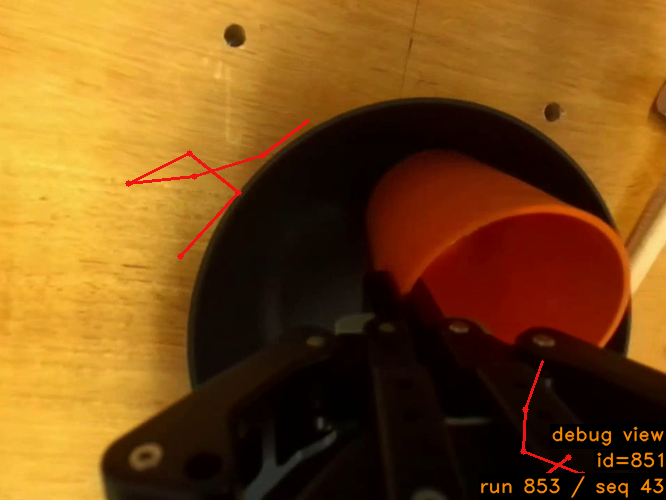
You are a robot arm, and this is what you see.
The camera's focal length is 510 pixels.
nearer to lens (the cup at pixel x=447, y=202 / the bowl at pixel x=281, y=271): The cup
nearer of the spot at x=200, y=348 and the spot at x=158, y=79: The spot at x=200, y=348
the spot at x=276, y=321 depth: 233 mm
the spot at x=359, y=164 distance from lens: 219 mm
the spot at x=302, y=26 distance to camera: 225 mm
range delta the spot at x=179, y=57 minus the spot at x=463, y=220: 56 mm
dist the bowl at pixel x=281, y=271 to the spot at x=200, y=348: 58 mm
